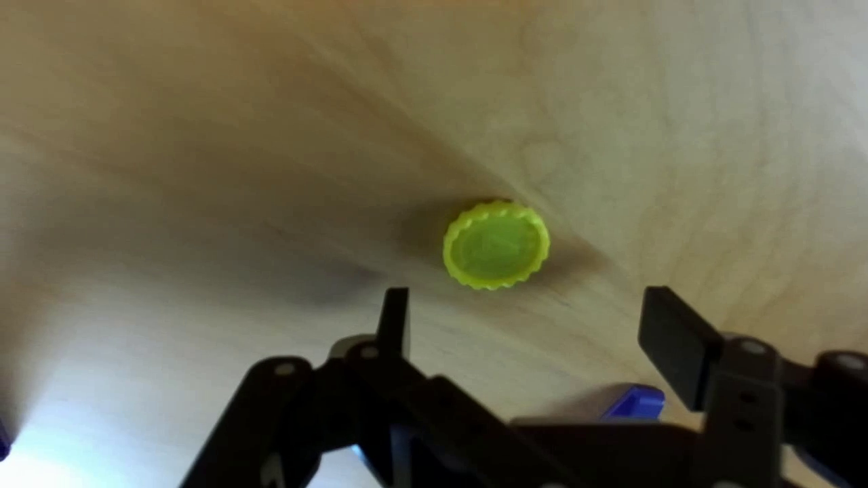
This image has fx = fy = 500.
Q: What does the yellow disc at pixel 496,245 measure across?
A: 3cm
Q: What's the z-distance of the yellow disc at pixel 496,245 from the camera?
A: 15cm
